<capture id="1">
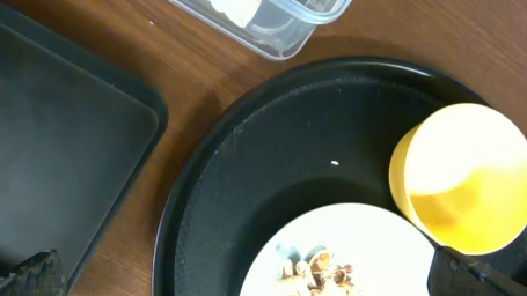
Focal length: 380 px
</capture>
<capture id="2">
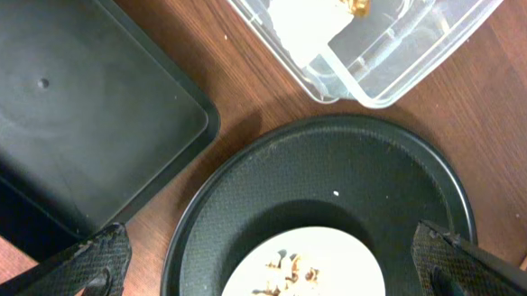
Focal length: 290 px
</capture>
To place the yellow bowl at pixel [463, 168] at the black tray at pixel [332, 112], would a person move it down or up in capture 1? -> up
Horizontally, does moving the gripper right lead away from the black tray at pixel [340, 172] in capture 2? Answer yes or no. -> no
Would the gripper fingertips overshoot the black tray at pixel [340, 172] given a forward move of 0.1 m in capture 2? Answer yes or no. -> no
